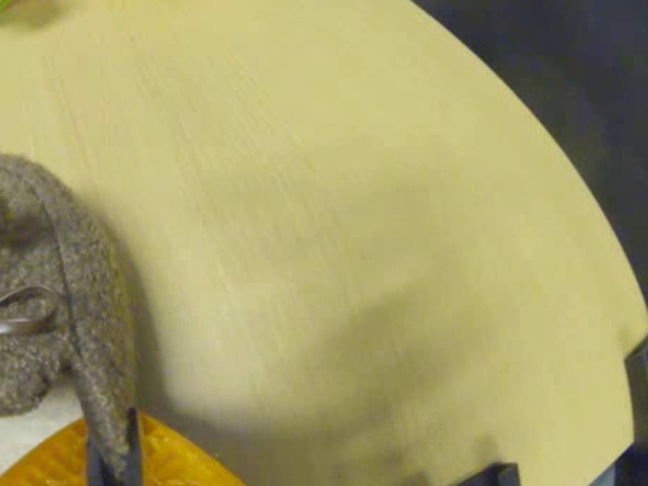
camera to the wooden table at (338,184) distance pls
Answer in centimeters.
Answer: 27.0
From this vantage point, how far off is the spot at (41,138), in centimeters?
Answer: 24.2
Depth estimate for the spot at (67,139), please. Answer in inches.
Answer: 9.7
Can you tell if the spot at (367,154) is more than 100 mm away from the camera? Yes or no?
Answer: Yes.
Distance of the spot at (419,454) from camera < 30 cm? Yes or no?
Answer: Yes.
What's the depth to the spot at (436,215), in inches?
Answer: 10.9
